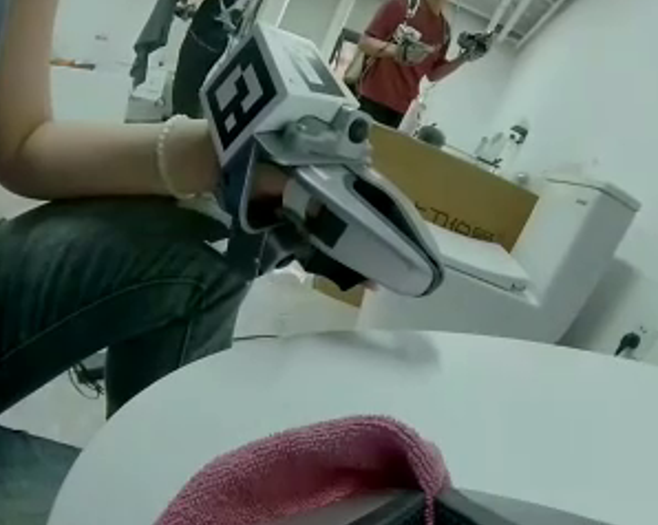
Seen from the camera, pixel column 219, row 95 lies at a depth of 8.6 inches.
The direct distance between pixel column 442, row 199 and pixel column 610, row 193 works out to 23.2 inches.
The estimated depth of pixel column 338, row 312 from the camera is 46.5 inches.
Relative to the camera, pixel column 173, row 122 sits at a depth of 10.4 inches.
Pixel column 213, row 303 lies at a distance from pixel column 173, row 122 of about 6.3 inches.
